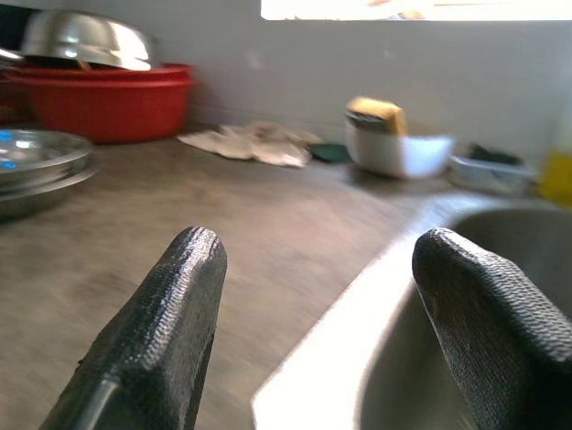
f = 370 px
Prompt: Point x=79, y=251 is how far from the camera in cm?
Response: 26 cm

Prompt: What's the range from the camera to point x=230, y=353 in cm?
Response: 18 cm

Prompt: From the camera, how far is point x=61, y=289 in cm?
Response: 22 cm

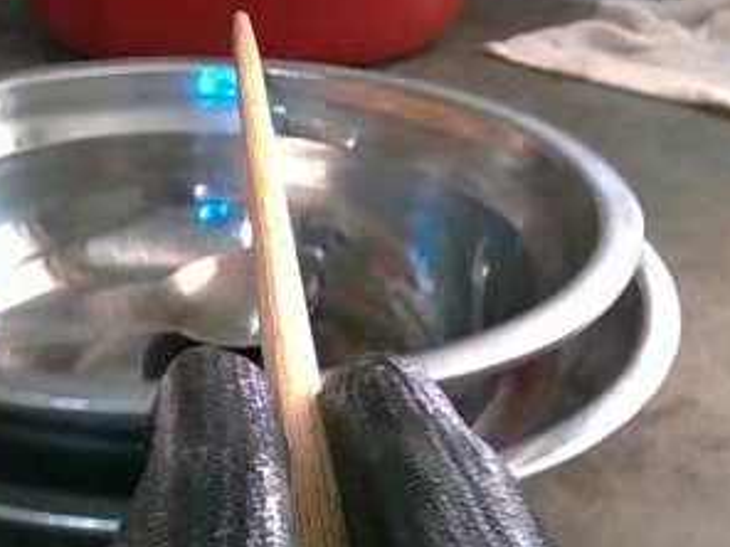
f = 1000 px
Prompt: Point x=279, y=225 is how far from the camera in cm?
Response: 15 cm

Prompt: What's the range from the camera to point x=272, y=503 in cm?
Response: 7 cm

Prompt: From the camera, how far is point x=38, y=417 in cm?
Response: 12 cm

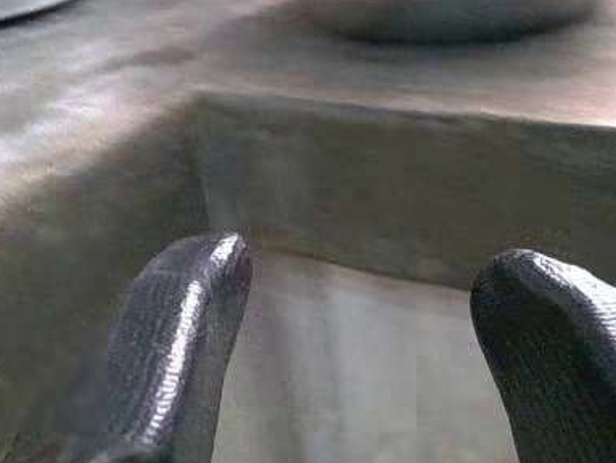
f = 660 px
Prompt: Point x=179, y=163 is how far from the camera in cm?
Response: 26 cm

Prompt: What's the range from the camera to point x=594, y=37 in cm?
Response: 26 cm

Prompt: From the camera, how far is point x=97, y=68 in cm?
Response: 31 cm

